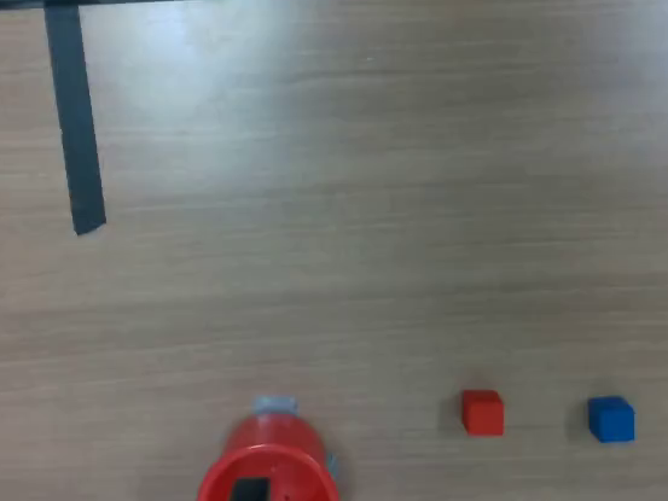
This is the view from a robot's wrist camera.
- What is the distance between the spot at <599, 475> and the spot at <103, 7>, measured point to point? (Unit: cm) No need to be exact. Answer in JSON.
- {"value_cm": 50}
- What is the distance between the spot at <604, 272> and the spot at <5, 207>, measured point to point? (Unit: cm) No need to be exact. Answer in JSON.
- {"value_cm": 44}
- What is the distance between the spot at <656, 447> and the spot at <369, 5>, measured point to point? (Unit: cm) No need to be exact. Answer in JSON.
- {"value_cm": 40}
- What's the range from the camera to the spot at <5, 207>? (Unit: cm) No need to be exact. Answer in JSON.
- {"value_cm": 53}
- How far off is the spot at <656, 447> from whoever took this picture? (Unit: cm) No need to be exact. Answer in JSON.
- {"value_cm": 58}
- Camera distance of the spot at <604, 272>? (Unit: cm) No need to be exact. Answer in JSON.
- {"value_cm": 55}
